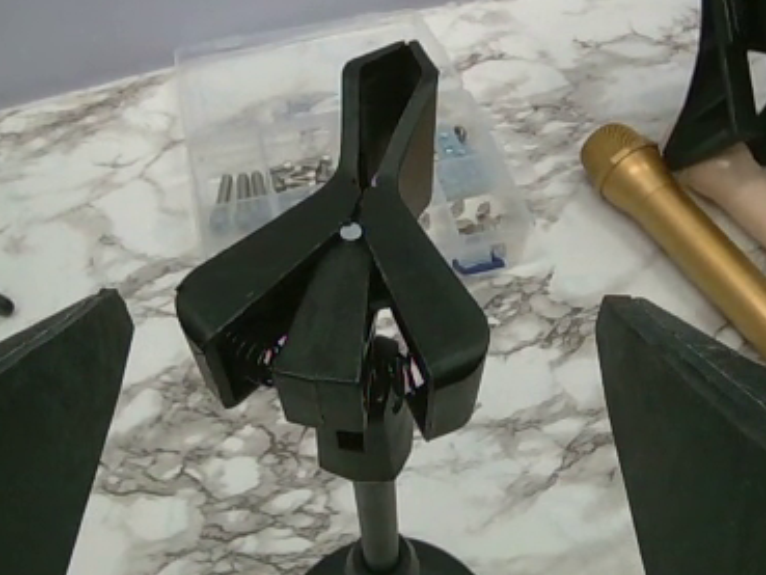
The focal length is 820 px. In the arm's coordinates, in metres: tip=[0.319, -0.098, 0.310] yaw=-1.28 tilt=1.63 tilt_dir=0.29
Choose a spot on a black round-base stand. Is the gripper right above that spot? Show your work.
Black round-base stand: at (356, 302)
Spot straight below the gripper: (367, 320)
Gap right in the picture ≈ -0.001 m
Gap up in the picture ≈ -0.009 m, after correcting for the viewing angle (in raw pixels, the point is above the landing spot)
Picture right, in the arm's axes = (cos(yaw), sin(yaw)) = (cos(-1.28), sin(-1.28)) = (0.287, -0.958)
Picture up, in the arm's axes = (-sin(yaw), cos(yaw)) = (0.958, 0.287)
Move = gap right · picture right + gap up · picture up = -0.001 · (0.287, -0.958) + (-0.009) · (0.958, 0.287) = (-0.009, -0.002) m
Goal = tip + move = (0.319, -0.098) + (-0.009, -0.002) = (0.310, -0.100) m
Length of the move = √((-0.009)² + (-0.002)²) = 0.009 m
Lined up (within 0.02 m)? 0.009 < 0.02, so yes
